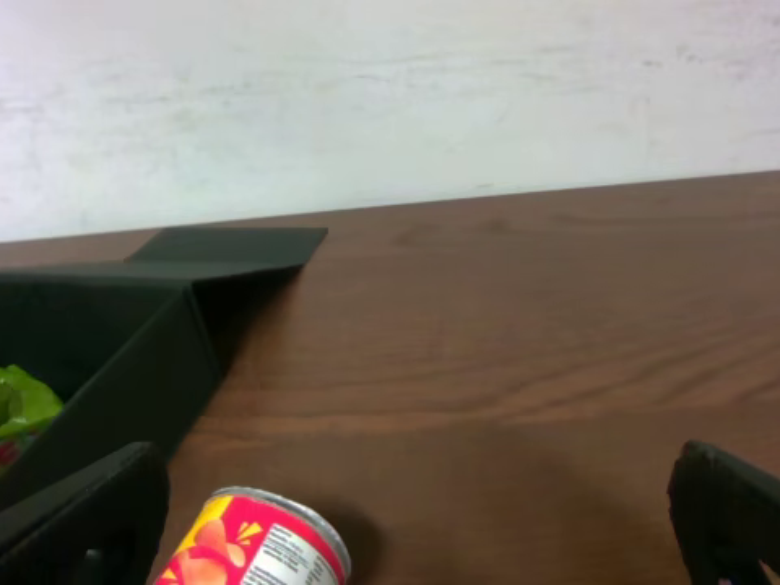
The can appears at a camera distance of 190 mm.
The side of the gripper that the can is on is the left.
